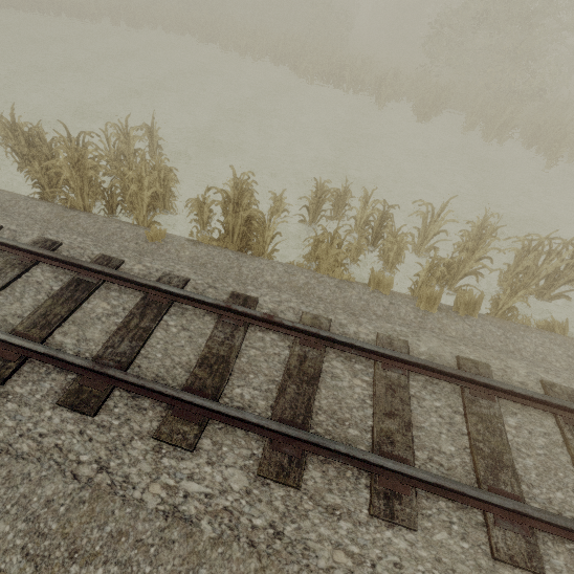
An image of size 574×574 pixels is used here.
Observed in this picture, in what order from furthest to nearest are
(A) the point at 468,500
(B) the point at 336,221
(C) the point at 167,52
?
1. (C) the point at 167,52
2. (B) the point at 336,221
3. (A) the point at 468,500

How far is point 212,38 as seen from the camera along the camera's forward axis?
2560 cm

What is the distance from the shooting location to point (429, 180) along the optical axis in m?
12.8

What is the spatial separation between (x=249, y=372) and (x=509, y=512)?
323 centimetres

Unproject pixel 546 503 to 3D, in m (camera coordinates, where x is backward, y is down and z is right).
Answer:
(-4.00, 2.42, 2.89)

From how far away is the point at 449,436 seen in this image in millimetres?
4387

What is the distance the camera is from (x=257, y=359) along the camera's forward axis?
472 centimetres

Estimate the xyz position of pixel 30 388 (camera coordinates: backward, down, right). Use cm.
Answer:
(-393, 121, -309)

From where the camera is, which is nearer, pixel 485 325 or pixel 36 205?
pixel 485 325

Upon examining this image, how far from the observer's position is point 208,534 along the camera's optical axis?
337 cm

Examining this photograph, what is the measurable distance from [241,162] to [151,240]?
6624mm

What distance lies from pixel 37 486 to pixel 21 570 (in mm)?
665

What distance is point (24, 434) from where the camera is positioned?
3.62 meters

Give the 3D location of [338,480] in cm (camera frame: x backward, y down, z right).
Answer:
(-379, 211, 56)

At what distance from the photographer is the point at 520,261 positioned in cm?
752

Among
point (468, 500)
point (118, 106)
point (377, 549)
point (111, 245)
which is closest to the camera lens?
point (377, 549)

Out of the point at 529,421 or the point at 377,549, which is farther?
the point at 529,421

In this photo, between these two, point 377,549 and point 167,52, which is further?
point 167,52

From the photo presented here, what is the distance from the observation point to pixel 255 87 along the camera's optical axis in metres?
20.0

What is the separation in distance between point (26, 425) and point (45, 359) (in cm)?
79

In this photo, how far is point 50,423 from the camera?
3698mm

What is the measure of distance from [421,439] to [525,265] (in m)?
5.18

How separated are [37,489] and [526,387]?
632 cm
